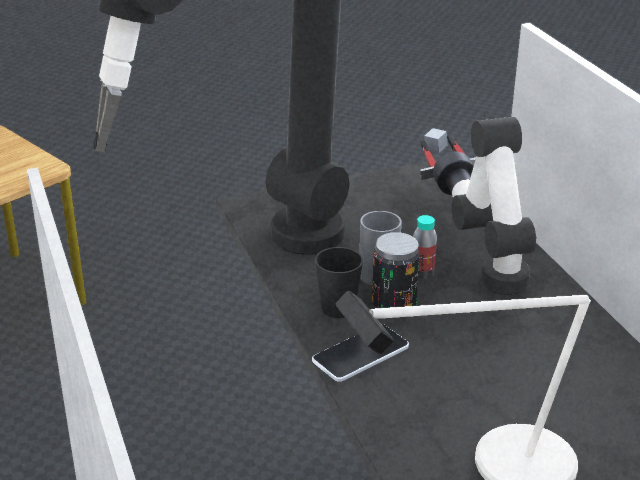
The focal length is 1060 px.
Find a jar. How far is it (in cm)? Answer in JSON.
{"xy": [395, 271], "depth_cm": 177.0}
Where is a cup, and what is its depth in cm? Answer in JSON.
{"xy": [337, 276], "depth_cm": 175.5}
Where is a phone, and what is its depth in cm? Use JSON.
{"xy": [355, 356], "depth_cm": 171.1}
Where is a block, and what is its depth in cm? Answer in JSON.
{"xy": [436, 140], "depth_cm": 214.5}
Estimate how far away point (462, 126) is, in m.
4.28
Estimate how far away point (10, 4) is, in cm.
549.8
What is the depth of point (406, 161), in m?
4.02
